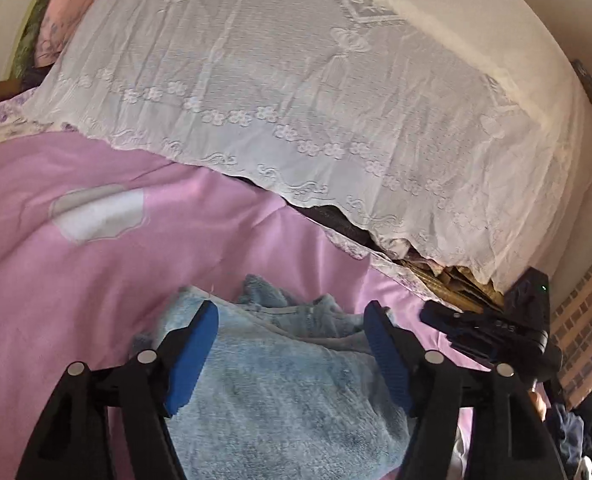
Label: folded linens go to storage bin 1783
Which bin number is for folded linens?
Bin 1783
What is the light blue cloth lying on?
The pink fabric
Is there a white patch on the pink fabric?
Yes, on the left
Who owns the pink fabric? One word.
Unknown
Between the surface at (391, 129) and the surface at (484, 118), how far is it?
29.0 cm
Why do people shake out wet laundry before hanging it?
Shaking it out helps reduce wrinkles and lets it dry more evenly.
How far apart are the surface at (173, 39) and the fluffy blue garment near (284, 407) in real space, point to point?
69.3 cm
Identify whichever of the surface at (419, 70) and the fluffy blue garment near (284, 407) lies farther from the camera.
The surface at (419, 70)
